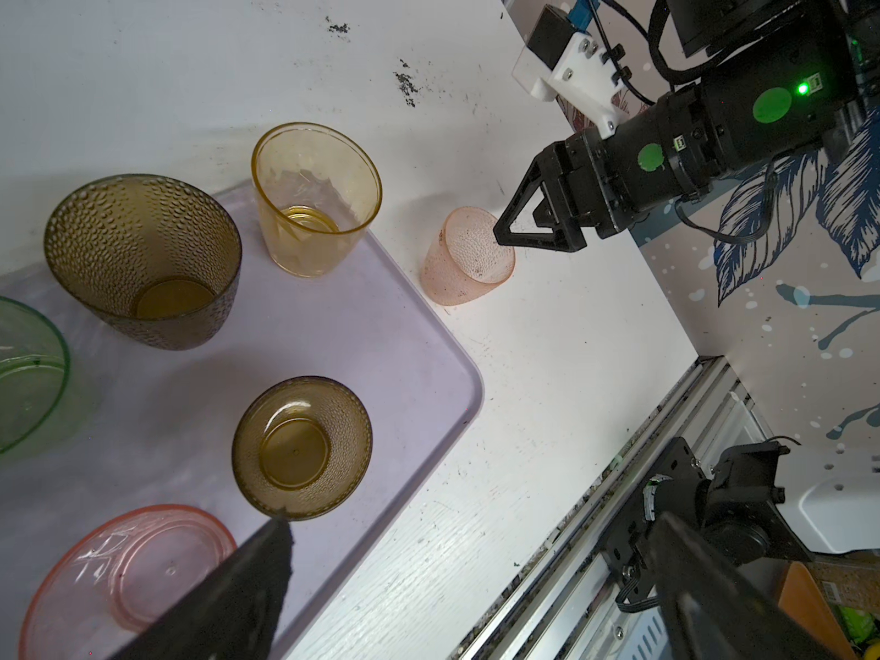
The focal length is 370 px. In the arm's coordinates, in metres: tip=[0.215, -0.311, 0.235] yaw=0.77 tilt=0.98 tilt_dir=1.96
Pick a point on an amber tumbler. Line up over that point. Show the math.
Amber tumbler: pixel (140, 239)
Spot straight below the gripper: (317, 512)
Offset right in the picture ≈ -0.134 m
Offset up in the picture ≈ 0.145 m
Picture right, in the arm's axes = (cos(yaw), sin(yaw)) = (cos(0.77), sin(0.77)) = (0.718, 0.696)
Picture up, in the arm's axes = (-sin(yaw), cos(yaw)) = (-0.696, 0.718)
Move = offset right × picture right + offset up × picture up = -0.134 × (0.718, 0.696) + 0.145 × (-0.696, 0.718) = (-0.197, 0.011) m
Target = tip + move = (0.215, -0.311) + (-0.197, 0.011) = (0.018, -0.300) m
Distance to move = √((-0.197)² + 0.011²) = 0.197 m
Already lined up (within 0.02 m)? 0.197 ≥ 0.02, so no
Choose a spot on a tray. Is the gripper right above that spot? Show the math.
Tray: pixel (349, 326)
Spot straight below the gripper: (317, 512)
Offset right in the picture ≈ 0.005 m
Offset up in the picture ≈ 0.137 m
Picture right, in the arm's axes = (cos(yaw), sin(yaw)) = (cos(0.77), sin(0.77)) = (0.718, 0.696)
Picture up, in the arm's axes = (-sin(yaw), cos(yaw)) = (-0.696, 0.718)
Move = offset right × picture right + offset up × picture up = 0.005 × (0.718, 0.696) + 0.137 × (-0.696, 0.718) = (-0.092, 0.102) m
Target = tip + move = (0.215, -0.311) + (-0.092, 0.102) = (0.123, -0.209) m
Distance to move = √((-0.092)² + 0.102²) = 0.137 m
Lined up (within 0.02 m)? 0.137 ≥ 0.02, so no
